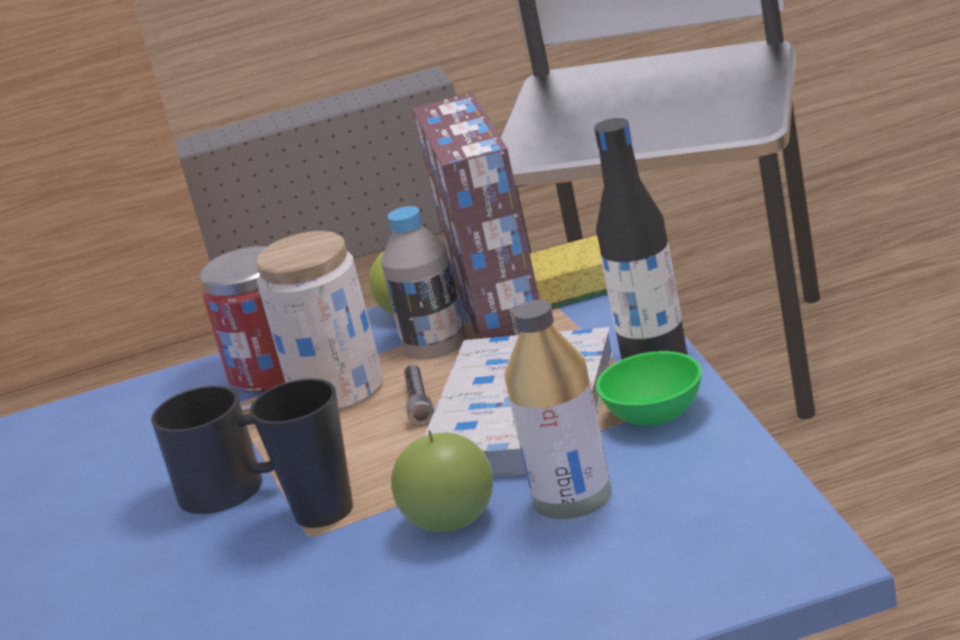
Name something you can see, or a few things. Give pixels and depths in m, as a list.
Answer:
- box (477, 212): 1.714 m
- jar (319, 314): 1.691 m

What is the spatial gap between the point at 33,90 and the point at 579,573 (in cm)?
213.6

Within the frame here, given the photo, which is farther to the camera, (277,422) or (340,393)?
(340,393)

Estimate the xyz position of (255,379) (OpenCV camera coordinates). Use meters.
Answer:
(-0.214, 0.057, 1.794)

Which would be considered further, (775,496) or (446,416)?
(446,416)

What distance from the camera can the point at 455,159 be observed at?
5.558 ft

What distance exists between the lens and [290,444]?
1517mm

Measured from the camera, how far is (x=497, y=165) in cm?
170.0

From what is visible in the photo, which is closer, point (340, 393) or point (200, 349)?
point (340, 393)

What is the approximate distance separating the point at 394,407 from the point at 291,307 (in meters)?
0.133

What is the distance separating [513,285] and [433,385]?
0.390 feet

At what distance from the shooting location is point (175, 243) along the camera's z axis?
11.363 feet

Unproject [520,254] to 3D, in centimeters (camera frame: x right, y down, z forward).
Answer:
(3.7, -6.0, 173.9)

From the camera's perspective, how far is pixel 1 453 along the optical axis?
1.806 metres

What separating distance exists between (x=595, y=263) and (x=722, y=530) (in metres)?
0.449

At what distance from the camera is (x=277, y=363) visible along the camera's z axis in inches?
70.45

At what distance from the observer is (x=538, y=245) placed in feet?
11.831

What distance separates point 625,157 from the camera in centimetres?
159.9
